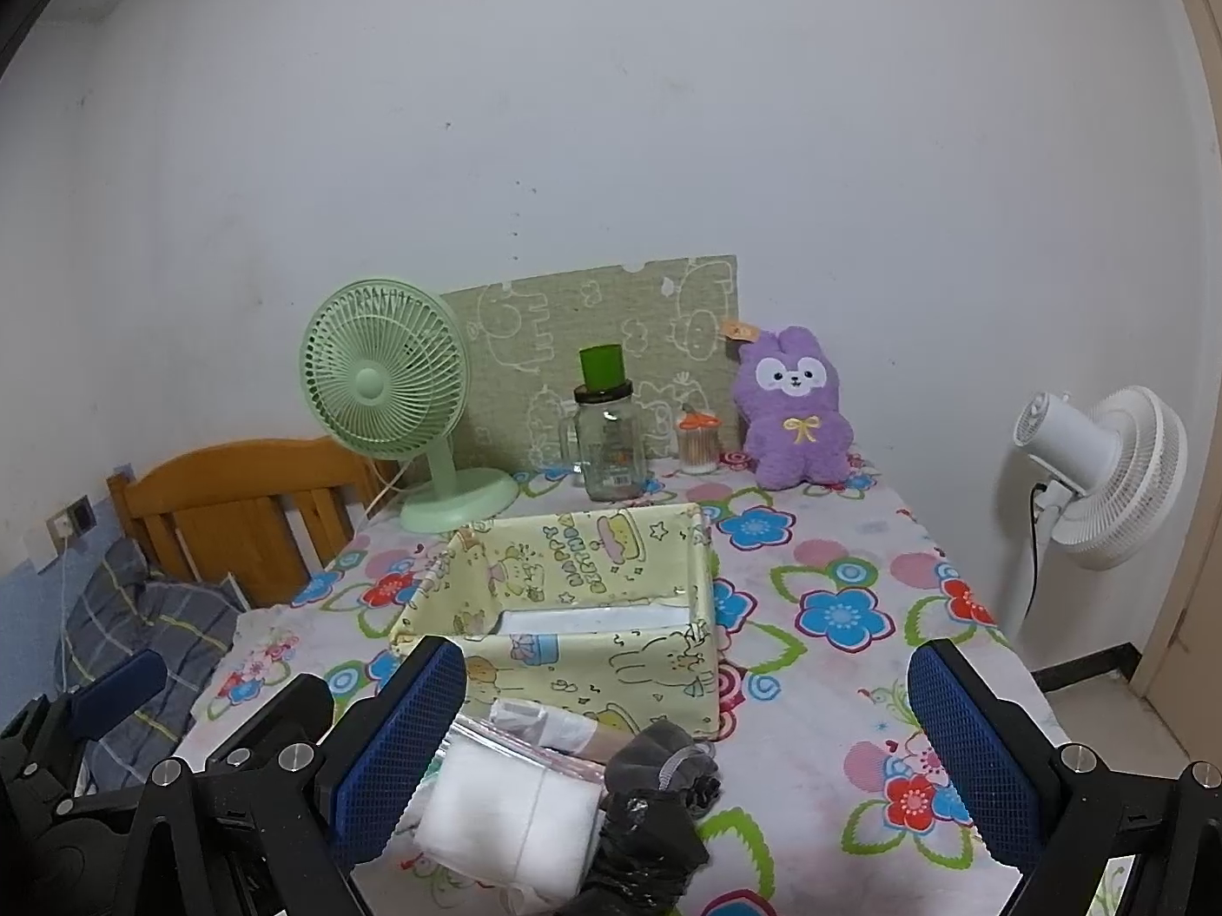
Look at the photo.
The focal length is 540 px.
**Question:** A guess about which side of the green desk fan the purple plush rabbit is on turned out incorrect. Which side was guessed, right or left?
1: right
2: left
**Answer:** 2

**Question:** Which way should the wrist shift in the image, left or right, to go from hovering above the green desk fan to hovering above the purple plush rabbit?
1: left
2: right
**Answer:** 2

